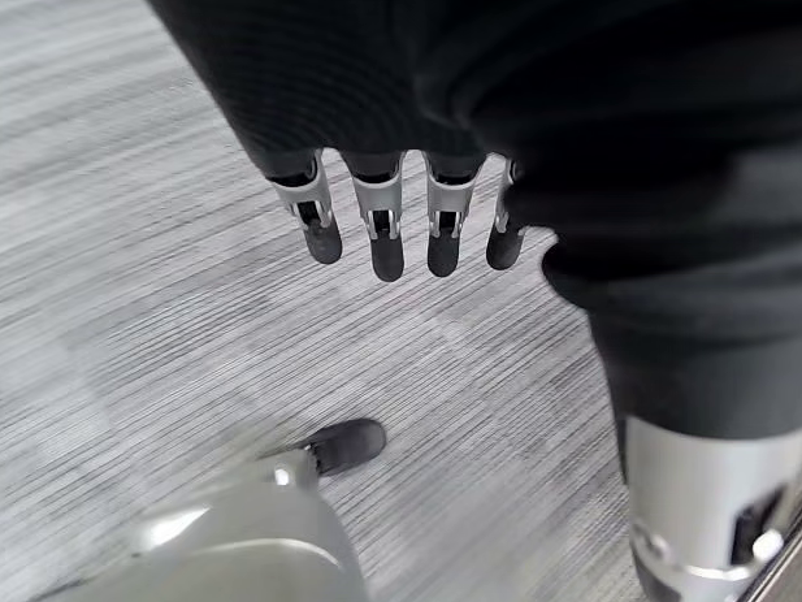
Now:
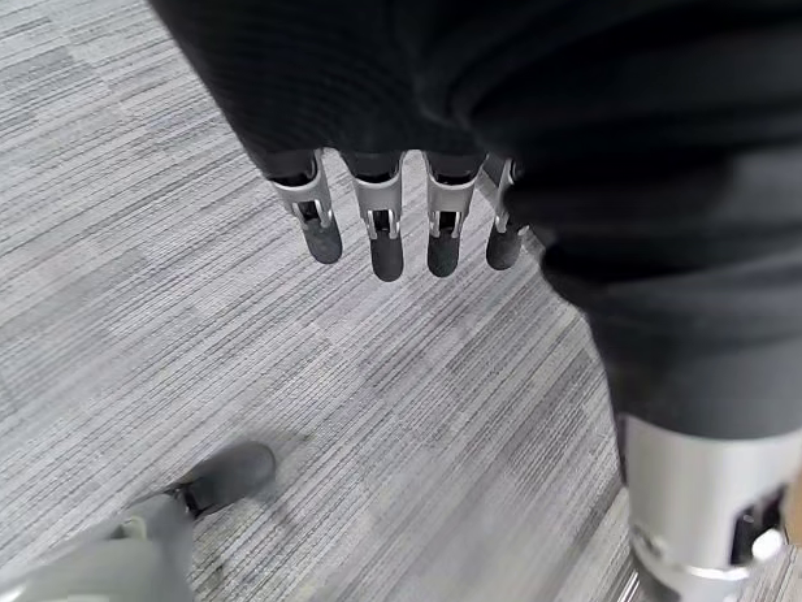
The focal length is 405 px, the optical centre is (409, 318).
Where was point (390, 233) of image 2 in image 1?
on the gripper
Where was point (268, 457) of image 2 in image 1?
[380, 434]
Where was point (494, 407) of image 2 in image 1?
[594, 434]
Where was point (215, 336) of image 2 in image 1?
[351, 318]
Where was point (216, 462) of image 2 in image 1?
[339, 430]
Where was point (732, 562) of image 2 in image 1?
on the gripper
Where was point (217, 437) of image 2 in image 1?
[341, 408]
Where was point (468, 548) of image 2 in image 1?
[552, 565]
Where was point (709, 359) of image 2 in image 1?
on the gripper
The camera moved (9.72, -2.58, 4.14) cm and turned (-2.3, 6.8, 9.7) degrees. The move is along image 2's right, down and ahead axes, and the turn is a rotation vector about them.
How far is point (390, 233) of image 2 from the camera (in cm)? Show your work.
In image 1: it moves with the camera, so can't triangulate
Depth: about 16.8 cm
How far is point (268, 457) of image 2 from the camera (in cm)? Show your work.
In image 1: (380, 434)
Lens distortion: small
Corrected for the turn = (380, 434) rotated by (2.3, -6.8, -9.7) degrees = (351, 425)
Shift in x = 351 - 268 = 83 px
Pixels from centre = 351 - 409 = -58 px
Depth = (focal length * move right - pixels from centre * move ahead) / shift = (405 * 9.72 - (-58) * 4.14) / 83 = (3936.6 - (-240.12)) / 83 = 4176.72 / 83 = 50.3 cm
